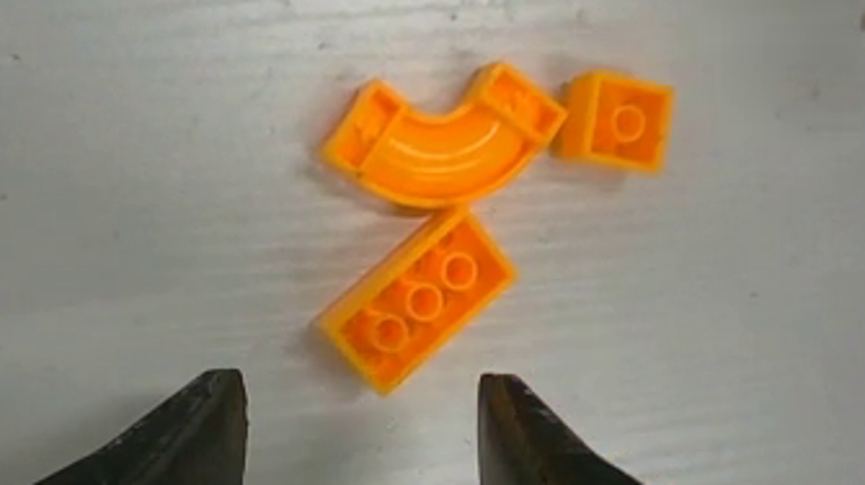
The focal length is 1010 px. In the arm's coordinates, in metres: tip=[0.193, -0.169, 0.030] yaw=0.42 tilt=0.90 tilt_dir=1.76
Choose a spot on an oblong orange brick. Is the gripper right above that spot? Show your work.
Oblong orange brick: pixel (417, 297)
Going straight down, the gripper lands at: (337, 375)
Error right in the image ≈ 0.012 m
Error up in the image ≈ 0.013 m
Image right, in the arm's axes = (cos(yaw), sin(yaw)) = (cos(0.42), sin(0.42)) = (0.913, 0.408)
Image up, in the arm's axes = (-sin(yaw), cos(yaw)) = (-0.408, 0.913)
Move = error right × image right + error up × image up = 0.012 × (0.913, 0.408) + 0.013 × (-0.408, 0.913) = (0.006, 0.017) m
Goal = tip + move = (0.193, -0.169) + (0.006, 0.017) = (0.199, -0.152) m
Length of the move = √(0.006² + 0.017²) = 0.018 m
Lined up (within 0.02 m)? 0.018 < 0.02, so yes
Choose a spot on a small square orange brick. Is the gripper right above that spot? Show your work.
Small square orange brick: pixel (615, 122)
Going straight down, the gripper lands at: (337, 375)
Error right in the image ≈ 0.049 m
Error up in the image ≈ 0.044 m
Image right, in the arm's axes = (cos(yaw), sin(yaw)) = (cos(0.42), sin(0.42)) = (0.913, 0.408)
Image up, in the arm's axes = (-sin(yaw), cos(yaw)) = (-0.408, 0.913)
Move = error right × image right + error up × image up = 0.049 × (0.913, 0.408) + 0.044 × (-0.408, 0.913) = (0.027, 0.060) m
Goal = tip + move = (0.193, -0.169) + (0.027, 0.060) = (0.220, -0.109) m
Length of the move = √(0.027² + 0.060²) = 0.066 m
Lined up (within 0.02 m)? 0.066 ≥ 0.02, so no
